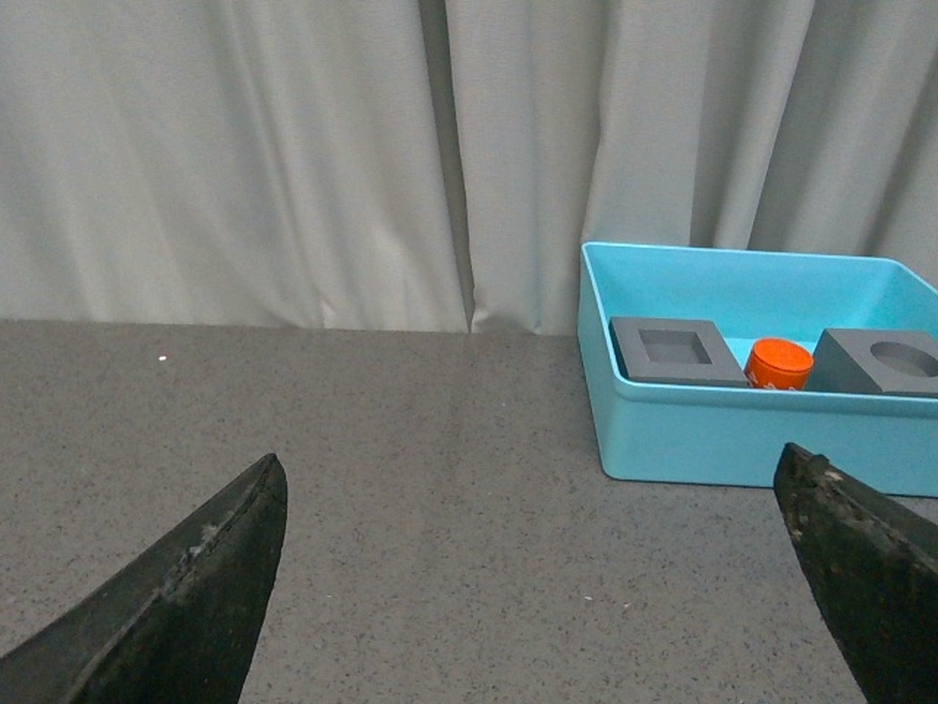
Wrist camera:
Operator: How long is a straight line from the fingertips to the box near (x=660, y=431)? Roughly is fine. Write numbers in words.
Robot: three hundred fifty millimetres
